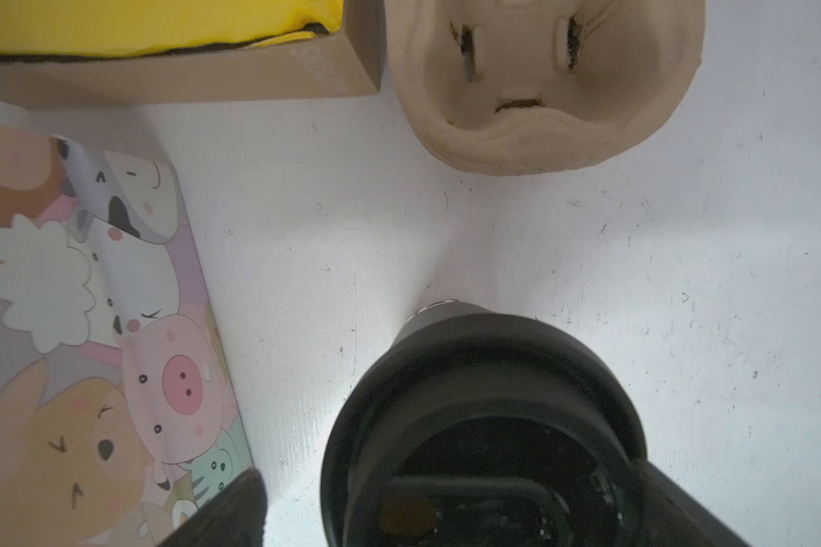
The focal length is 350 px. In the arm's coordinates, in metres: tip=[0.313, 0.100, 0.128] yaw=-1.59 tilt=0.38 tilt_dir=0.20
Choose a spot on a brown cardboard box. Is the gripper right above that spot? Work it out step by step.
Brown cardboard box: at (218, 80)
Going straight down, the gripper lands at: (438, 361)
Offset right in the image ≈ -0.104 m
Offset up in the image ≈ 0.137 m
Image right, in the arm's axes = (cos(yaw), sin(yaw)) = (cos(-1.59), sin(-1.59)) = (-0.019, -1.000)
Image up, in the arm's axes = (-sin(yaw), cos(yaw)) = (1.000, -0.019)
Move = offset right · image right + offset up · image up = -0.104 · (-0.019, -1.000) + 0.137 · (1.000, -0.019) = (0.139, 0.101) m
Goal = tip + move = (0.313, 0.100) + (0.139, 0.101) = (0.452, 0.201) m
Length of the move = √(0.139² + 0.101²) = 0.172 m
Lined up (within 0.02 m)? 0.172 ≥ 0.02, so no
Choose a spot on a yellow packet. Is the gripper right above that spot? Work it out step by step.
Yellow packet: at (120, 3)
Going straight down, the gripper lands at: (438, 361)
Offset right in the image ≈ -0.132 m
Offset up in the image ≈ 0.157 m
Image right, in the arm's axes = (cos(yaw), sin(yaw)) = (cos(-1.59), sin(-1.59)) = (-0.019, -1.000)
Image up, in the arm's axes = (-sin(yaw), cos(yaw)) = (1.000, -0.019)
Move = offset right · image right + offset up · image up = -0.132 · (-0.019, -1.000) + 0.157 · (1.000, -0.019) = (0.160, 0.129) m
Goal = tip + move = (0.313, 0.100) + (0.160, 0.129) = (0.473, 0.229) m
Length of the move = √(0.160² + 0.129²) = 0.206 m
Lined up (within 0.02 m)? 0.206 ≥ 0.02, so no
